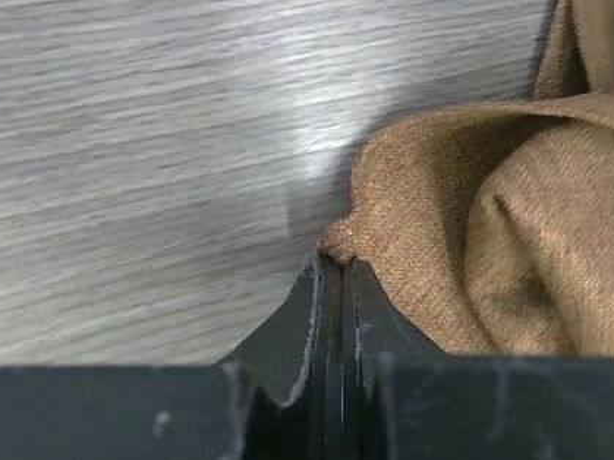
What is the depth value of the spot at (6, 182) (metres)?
approximately 0.132 metres
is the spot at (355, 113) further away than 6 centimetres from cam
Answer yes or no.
yes
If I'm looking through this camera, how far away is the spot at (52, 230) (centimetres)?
approximately 13.7 centimetres
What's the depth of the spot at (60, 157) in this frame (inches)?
approximately 5.3 inches
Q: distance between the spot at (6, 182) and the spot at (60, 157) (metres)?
approximately 0.013 metres
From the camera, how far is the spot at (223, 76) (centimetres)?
approximately 13.8 centimetres
